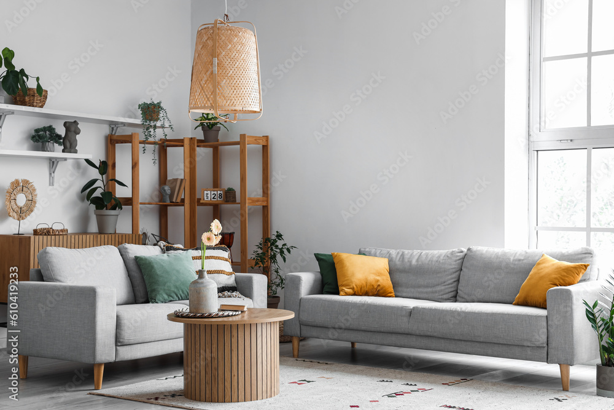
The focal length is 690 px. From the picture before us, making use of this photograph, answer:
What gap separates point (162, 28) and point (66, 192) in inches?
75.5

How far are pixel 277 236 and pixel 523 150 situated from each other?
2.19 meters

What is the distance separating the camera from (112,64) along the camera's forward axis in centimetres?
619

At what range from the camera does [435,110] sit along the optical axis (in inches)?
214

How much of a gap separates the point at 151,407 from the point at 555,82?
3691 millimetres

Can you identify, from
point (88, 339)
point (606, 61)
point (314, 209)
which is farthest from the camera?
point (314, 209)

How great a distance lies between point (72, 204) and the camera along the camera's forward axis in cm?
586

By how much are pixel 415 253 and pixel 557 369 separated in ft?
4.17

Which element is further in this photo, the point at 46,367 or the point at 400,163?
the point at 400,163

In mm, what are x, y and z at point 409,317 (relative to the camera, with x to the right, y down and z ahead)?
(650, 714, 4379)

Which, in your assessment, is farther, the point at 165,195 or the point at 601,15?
the point at 165,195

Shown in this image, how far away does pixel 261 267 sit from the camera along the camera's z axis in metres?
6.09

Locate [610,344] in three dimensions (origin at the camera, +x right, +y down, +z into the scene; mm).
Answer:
(1668, 766, 3785)

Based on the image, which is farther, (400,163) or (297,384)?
(400,163)

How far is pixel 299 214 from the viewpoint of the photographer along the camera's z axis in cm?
620

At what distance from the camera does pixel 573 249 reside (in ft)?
14.6

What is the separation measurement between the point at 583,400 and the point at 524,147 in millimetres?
2221

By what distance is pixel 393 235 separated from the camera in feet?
18.5

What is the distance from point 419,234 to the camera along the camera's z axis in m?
5.50

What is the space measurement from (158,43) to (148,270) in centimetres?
283

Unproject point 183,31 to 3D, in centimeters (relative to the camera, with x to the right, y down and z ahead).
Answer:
(-123, -173, 688)

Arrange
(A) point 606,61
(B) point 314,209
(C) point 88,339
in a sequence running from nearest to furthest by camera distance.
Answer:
(C) point 88,339, (A) point 606,61, (B) point 314,209

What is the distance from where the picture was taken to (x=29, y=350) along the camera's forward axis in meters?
4.08
